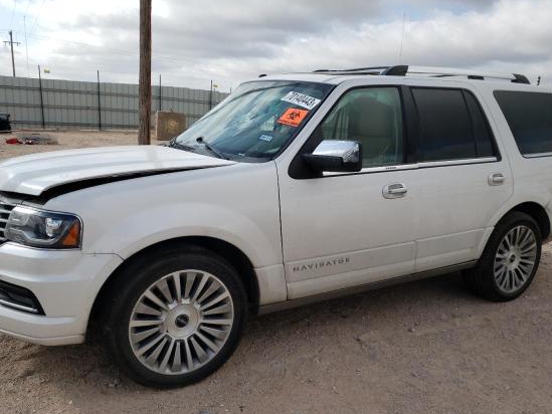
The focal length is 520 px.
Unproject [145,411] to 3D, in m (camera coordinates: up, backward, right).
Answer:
(-1.13, -2.83, -0.72)

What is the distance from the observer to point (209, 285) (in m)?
3.05

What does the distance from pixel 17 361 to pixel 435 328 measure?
3.03 metres

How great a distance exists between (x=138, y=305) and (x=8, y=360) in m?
1.14

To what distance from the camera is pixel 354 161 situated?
3135 millimetres

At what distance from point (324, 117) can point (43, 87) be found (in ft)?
96.8

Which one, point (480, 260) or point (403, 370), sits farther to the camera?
point (480, 260)

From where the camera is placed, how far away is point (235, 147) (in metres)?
3.50

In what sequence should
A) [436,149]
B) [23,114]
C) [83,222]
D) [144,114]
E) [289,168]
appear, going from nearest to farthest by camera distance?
[83,222] → [289,168] → [436,149] → [144,114] → [23,114]

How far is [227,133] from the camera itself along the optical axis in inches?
146

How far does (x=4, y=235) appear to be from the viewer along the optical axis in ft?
9.09

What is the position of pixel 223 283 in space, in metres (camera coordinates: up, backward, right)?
(-0.46, -3.06, -0.31)

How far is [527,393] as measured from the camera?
10.4 feet

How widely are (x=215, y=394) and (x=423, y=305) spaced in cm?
224

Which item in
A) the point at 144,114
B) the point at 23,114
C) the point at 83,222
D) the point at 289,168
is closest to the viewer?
the point at 83,222

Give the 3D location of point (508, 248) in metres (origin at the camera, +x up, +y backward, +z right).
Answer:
(-0.37, -4.52, 2.03)

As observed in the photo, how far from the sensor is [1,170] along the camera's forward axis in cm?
317

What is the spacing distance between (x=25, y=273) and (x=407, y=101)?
2807mm

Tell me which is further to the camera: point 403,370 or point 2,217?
point 403,370

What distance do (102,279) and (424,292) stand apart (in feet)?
10.5

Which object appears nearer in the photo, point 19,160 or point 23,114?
point 19,160

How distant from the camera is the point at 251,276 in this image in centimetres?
323

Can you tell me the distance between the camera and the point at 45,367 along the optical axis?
3230 millimetres
